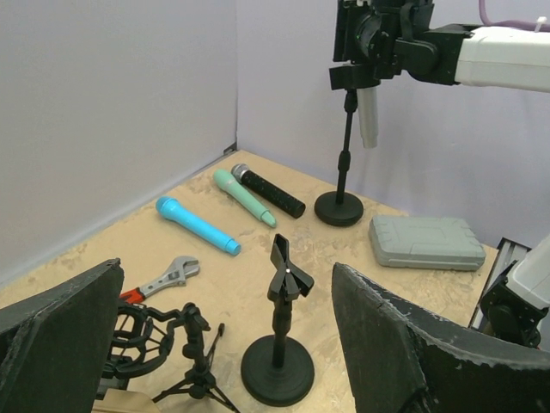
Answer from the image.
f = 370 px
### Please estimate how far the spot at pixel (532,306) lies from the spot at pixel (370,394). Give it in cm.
49.1 cm

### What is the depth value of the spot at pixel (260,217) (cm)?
82.3 cm

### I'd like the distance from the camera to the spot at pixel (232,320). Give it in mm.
623 mm

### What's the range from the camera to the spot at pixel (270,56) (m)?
0.937 m

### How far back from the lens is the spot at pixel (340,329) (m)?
0.134 m

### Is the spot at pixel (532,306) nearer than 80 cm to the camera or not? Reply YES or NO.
YES

